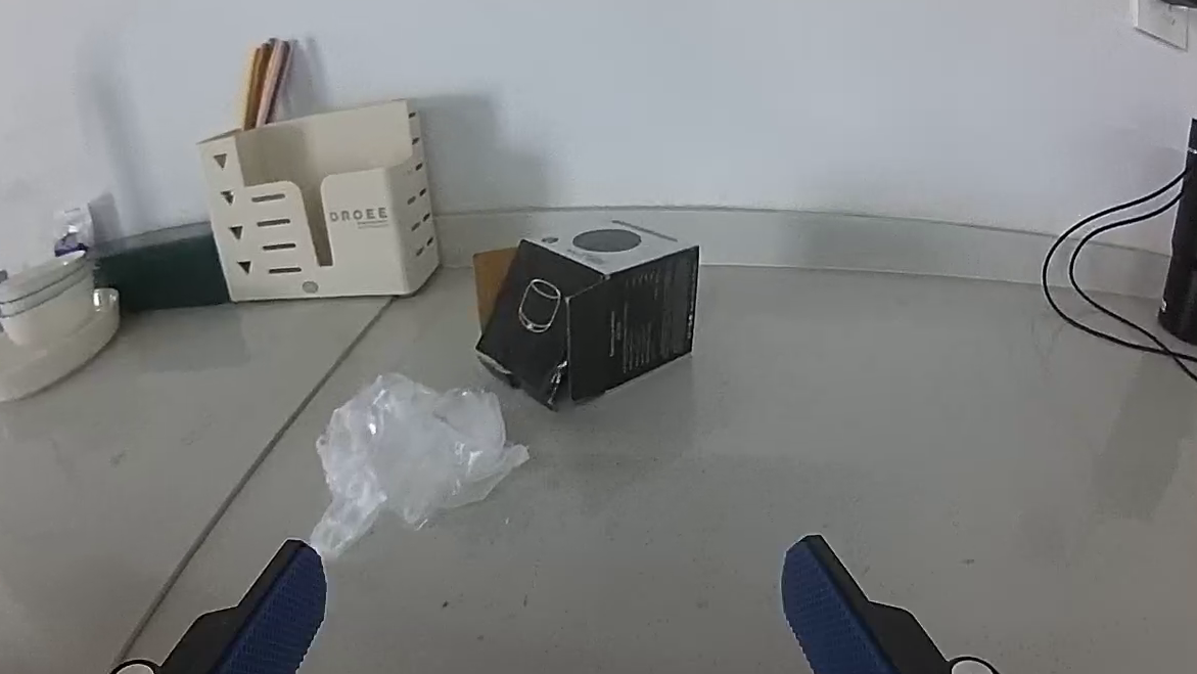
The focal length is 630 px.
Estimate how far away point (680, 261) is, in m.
0.335
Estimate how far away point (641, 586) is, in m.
0.227
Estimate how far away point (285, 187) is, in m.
0.441
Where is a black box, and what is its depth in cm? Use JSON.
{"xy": [597, 321], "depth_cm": 31.9}
